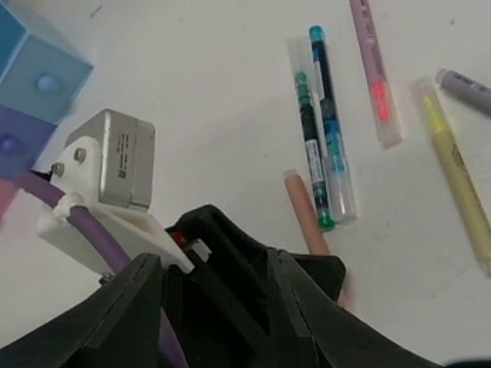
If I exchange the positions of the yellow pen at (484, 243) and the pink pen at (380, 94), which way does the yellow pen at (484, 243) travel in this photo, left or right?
left
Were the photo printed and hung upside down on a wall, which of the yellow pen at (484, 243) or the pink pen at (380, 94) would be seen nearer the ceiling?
the yellow pen
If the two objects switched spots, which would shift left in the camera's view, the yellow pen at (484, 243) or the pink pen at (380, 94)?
the yellow pen
